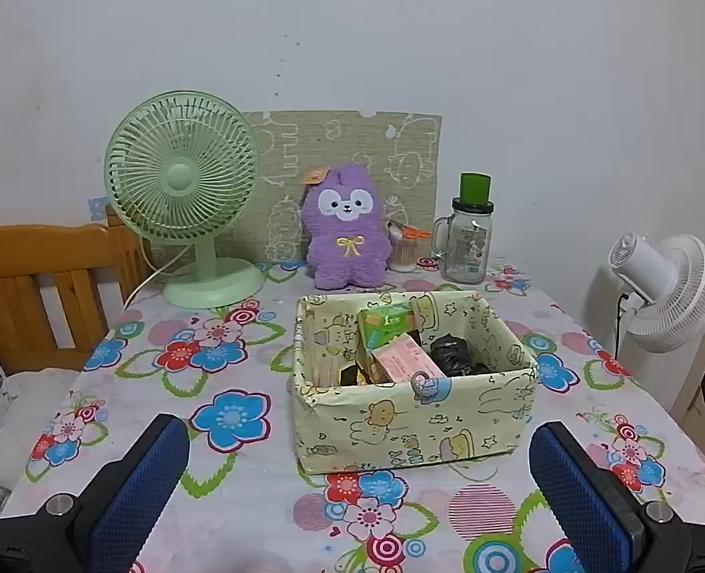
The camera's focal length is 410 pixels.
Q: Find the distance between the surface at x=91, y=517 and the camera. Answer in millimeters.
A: 60
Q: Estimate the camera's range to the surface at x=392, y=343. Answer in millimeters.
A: 388
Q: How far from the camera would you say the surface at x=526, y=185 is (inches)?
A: 31.1
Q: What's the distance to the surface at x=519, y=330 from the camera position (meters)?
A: 0.551
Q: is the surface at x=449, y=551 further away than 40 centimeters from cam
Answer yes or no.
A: No
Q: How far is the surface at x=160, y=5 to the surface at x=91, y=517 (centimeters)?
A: 79.9
